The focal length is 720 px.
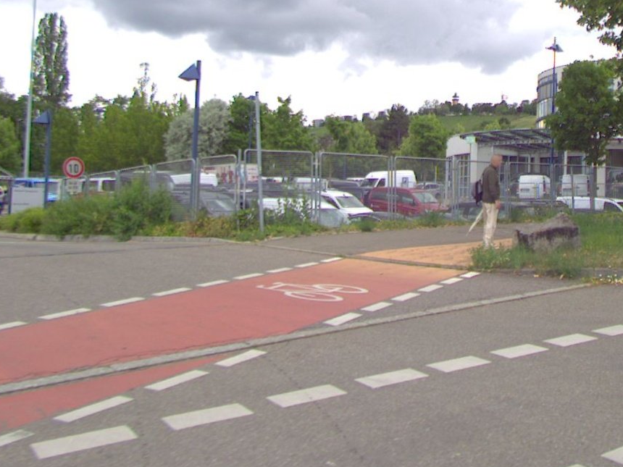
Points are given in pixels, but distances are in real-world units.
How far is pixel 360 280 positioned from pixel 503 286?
6.15 ft

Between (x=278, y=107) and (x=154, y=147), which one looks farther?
(x=154, y=147)

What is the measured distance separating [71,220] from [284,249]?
34.4 feet

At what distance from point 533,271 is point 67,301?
6268 millimetres

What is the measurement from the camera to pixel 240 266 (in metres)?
10.6

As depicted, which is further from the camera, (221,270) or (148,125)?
(148,125)

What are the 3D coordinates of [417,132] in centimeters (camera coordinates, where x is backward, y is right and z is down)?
(-4762, 715, -653)

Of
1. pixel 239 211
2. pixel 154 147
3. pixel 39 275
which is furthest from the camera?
pixel 154 147

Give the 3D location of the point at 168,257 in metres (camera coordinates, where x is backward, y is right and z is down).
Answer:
(-11.55, -2.18, 0.34)

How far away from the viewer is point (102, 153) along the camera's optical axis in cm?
8070

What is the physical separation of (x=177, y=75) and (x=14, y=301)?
33.5 ft

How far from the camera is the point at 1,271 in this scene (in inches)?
394

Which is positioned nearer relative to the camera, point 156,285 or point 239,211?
point 156,285

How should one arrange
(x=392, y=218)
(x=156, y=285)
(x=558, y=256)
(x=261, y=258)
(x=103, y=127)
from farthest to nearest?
(x=103, y=127) → (x=392, y=218) → (x=261, y=258) → (x=558, y=256) → (x=156, y=285)

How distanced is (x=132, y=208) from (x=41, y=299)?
36.0 feet

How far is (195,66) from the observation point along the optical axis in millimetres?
17466

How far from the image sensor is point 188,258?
11374 millimetres

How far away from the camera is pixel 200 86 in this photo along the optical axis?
57.7ft

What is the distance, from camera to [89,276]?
954cm

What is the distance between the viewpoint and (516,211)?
1944 centimetres

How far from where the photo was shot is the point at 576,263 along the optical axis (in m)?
10.2

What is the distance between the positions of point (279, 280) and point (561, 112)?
107ft

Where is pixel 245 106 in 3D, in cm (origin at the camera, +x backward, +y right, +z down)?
(-6523, -583, -1100)
